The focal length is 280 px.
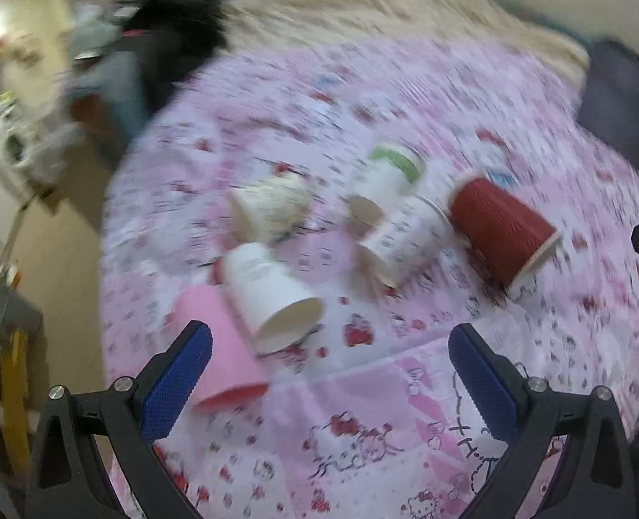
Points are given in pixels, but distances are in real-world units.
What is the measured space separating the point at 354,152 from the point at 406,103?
170mm

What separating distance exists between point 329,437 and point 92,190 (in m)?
0.784

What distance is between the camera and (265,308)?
20.2 cm

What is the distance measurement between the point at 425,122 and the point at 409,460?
0.465 meters

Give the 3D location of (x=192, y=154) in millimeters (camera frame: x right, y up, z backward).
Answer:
(-190, 152, -365)

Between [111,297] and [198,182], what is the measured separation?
19.7 cm

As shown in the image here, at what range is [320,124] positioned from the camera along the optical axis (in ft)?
1.358

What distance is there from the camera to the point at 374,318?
258 mm

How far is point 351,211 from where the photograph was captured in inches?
12.26

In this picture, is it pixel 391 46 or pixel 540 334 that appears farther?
pixel 391 46

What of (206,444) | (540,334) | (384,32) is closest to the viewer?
(206,444)

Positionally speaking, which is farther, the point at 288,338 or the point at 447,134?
the point at 447,134

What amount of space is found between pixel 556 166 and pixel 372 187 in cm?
35.3

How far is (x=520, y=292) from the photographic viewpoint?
254 mm

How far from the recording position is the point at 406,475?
172 millimetres

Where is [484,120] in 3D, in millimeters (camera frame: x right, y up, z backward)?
(291, 243, -389)

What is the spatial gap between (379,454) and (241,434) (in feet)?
0.386

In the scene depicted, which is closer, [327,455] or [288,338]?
[327,455]

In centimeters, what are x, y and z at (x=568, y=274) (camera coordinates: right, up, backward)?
(31.3, -2.4, -25.1)

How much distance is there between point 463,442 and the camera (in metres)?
0.178

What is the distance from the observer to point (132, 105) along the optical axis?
347 mm

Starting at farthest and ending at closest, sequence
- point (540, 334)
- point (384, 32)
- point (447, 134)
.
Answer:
1. point (384, 32)
2. point (447, 134)
3. point (540, 334)

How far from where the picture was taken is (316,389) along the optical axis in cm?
22.9
